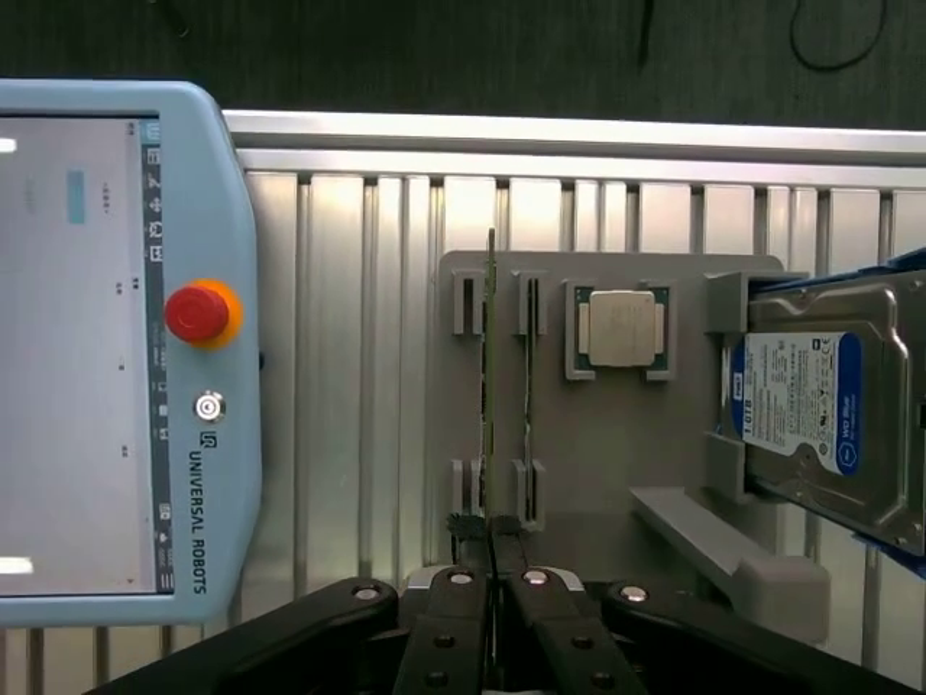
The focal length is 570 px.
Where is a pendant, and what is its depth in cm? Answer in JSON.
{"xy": [116, 348], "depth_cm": 30.8}
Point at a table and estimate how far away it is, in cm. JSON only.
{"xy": [347, 362], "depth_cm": 34.5}
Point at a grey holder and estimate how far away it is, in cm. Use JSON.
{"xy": [593, 464], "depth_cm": 34.1}
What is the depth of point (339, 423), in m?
0.345
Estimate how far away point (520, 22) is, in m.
1.194
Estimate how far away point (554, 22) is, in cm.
119.6
